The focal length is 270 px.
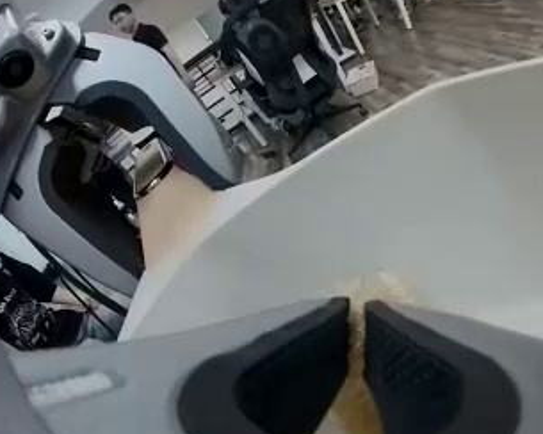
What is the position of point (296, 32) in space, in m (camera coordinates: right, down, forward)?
(0.094, -1.063, 1.358)

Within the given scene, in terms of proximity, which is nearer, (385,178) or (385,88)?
(385,178)

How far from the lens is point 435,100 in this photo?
90 mm

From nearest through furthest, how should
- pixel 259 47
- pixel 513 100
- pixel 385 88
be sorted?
1. pixel 513 100
2. pixel 259 47
3. pixel 385 88

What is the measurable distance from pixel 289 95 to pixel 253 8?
54.8cm

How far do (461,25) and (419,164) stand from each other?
10.421ft

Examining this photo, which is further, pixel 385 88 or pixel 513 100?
pixel 385 88

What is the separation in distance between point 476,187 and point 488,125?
30 millimetres

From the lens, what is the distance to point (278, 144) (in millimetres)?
2395

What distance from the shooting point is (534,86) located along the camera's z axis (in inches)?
2.54

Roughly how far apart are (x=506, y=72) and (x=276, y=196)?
108 millimetres

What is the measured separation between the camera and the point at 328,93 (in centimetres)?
156.4

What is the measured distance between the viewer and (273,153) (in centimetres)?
231.5

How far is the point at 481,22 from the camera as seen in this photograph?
1.673 metres

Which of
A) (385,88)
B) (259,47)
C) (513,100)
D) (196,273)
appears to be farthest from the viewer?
(385,88)

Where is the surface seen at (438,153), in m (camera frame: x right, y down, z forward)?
(0.072, -0.026, 0.100)

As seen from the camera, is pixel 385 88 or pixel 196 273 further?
pixel 385 88

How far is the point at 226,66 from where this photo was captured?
1926mm

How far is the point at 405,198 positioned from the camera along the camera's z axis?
113 millimetres

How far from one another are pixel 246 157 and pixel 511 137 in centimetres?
266.0

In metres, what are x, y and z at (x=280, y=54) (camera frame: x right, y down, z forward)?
(0.011, -0.936, 1.413)

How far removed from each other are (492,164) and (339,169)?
0.229 feet

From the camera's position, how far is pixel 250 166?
246.4cm
